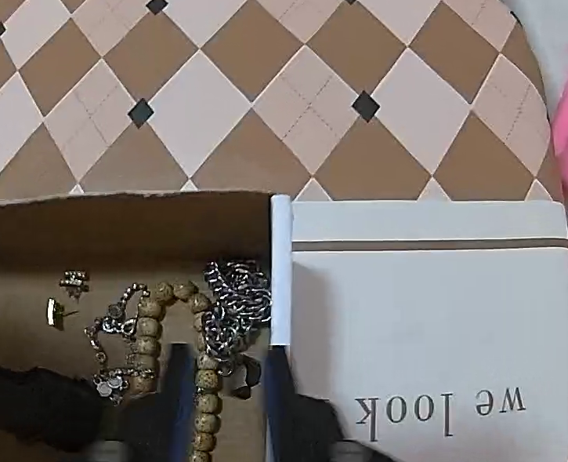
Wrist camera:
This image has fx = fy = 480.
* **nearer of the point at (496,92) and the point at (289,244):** The point at (289,244)
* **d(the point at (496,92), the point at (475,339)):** 0.140 m
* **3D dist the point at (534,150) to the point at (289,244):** 0.173 m
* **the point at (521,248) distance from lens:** 0.224 m
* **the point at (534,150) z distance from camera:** 0.242 m
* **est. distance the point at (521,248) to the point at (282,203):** 0.140 m
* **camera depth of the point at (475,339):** 0.211 m
